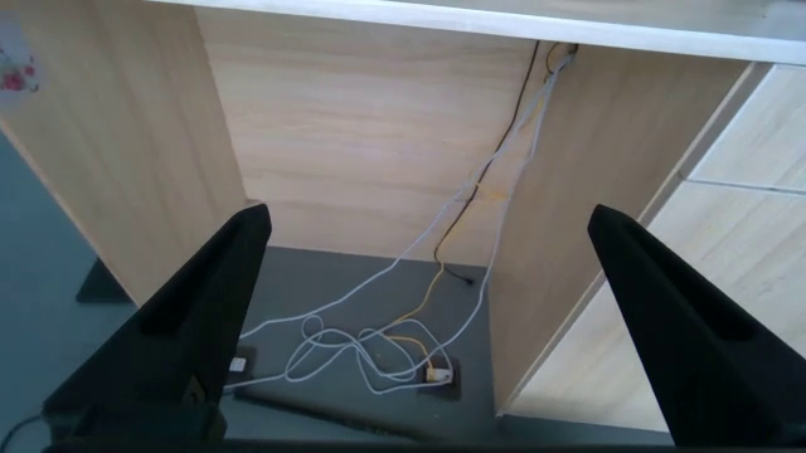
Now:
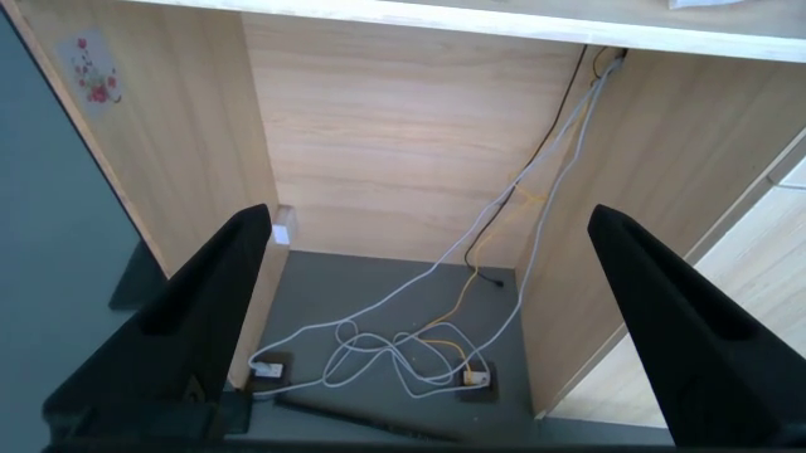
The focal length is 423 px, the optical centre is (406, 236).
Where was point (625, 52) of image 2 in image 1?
[576, 47]
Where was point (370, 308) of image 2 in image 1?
[338, 304]
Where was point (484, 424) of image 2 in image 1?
[443, 421]
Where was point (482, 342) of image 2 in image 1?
[446, 339]
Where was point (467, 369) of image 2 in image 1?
[429, 366]
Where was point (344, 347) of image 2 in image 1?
[308, 343]
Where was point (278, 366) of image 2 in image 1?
[242, 361]
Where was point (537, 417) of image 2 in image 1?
[497, 414]
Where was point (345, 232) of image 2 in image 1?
[315, 227]
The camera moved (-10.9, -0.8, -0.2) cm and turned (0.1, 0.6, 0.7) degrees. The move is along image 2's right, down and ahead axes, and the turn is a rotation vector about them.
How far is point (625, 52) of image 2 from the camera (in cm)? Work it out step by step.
In image 1: (576, 47)
Lens distortion: small
Without the rotation = (576, 47) rotated by (-0.1, -0.6, -0.7) degrees = (568, 47)
Disparity in x = 568 - 625 = -57 px
Pixels from centre = 568 - 406 = 162 px
Depth = (focal length * move right - pixels from centre * move ahead) / disparity = (423 * (-10.9) - 162 * (-0.2)) / (-57) = (-4610.7 - (-32.4)) / (-57) = -4578.3 / (-57) = 80.3 cm
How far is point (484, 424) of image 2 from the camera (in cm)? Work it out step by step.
In image 1: (443, 421)
Lens distortion: small
Without the rotation = (443, 421) rotated by (-0.1, -0.6, -0.7) degrees = (441, 421)
Disparity in x = 441 - 484 = -43 px
Pixels from centre = 441 - 406 = 35 px
Depth = (focal length * move right - pixels from centre * move ahead) / disparity = (423 * (-10.9) - 35 * (-0.2)) / (-43) = (-4610.7 - (-7)) / (-43) = -4603.7 / (-43) = 107.1 cm
